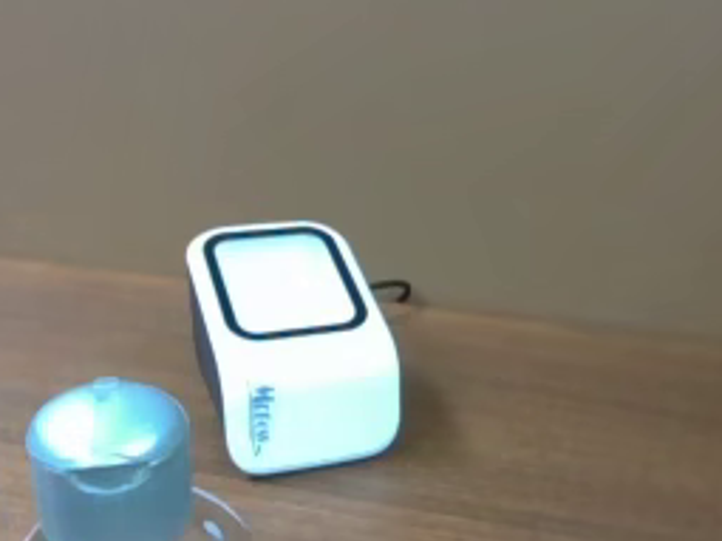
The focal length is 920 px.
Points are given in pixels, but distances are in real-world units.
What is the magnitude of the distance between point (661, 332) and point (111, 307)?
0.37m

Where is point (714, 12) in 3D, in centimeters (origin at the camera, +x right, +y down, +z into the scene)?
(20.5, -14.8, 53.2)

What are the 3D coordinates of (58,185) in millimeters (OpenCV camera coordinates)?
(-216, -60, 675)

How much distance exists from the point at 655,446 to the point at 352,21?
1.027ft

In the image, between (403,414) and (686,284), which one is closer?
(403,414)

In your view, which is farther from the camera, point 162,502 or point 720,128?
point 720,128

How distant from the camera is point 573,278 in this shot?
0.61m

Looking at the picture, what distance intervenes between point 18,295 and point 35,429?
0.49 m

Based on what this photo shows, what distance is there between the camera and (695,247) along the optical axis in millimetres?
586

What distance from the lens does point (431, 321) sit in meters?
0.62

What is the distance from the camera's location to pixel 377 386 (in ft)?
1.48

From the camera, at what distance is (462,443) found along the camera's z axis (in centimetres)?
48.2

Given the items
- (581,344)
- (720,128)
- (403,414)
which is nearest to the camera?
(403,414)

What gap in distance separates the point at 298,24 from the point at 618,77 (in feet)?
0.66

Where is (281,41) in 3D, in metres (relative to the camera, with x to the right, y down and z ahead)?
(-0.049, -0.144, 0.598)

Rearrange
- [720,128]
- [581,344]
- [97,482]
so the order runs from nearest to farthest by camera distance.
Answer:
[97,482] → [720,128] → [581,344]

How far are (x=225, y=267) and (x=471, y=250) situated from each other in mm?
201

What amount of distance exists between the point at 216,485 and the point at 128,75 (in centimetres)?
31.2

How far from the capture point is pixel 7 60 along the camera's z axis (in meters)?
0.65

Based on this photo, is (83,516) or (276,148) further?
(276,148)

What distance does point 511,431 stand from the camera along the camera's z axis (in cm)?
49.2

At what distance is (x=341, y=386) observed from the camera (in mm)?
445

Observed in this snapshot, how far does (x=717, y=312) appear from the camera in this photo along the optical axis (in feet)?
1.96
